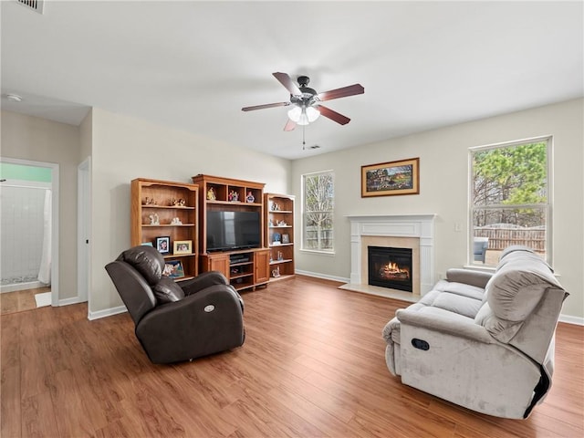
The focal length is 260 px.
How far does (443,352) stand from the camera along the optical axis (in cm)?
177

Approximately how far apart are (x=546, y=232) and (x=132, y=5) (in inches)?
201

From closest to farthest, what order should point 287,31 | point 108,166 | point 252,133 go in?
1. point 287,31
2. point 108,166
3. point 252,133

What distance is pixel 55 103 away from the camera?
10.8 feet

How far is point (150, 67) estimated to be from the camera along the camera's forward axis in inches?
101

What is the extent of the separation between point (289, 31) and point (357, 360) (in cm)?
290

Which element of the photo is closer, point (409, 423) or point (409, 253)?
point (409, 423)

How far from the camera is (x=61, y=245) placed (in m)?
3.90

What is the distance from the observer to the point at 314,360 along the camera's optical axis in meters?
2.38

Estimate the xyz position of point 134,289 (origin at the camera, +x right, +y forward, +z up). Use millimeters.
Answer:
(-1348, 2205, -606)

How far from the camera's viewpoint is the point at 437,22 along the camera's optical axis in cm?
197

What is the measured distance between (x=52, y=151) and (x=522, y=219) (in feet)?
22.7

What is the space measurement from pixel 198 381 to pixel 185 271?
2471 mm

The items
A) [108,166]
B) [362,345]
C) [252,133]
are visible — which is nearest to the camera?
[362,345]

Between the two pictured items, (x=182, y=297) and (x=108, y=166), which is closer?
(x=182, y=297)

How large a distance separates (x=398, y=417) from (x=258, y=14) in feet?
9.78

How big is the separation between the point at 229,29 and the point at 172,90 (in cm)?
131

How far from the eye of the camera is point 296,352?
2521 millimetres

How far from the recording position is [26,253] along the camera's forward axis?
5102 millimetres

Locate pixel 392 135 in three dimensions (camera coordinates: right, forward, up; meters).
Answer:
(1.80, 4.60, 1.49)

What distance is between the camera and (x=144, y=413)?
5.65ft

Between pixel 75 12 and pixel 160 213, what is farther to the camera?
pixel 160 213

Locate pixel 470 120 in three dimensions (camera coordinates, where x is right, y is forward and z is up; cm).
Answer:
(271, 391, 149)
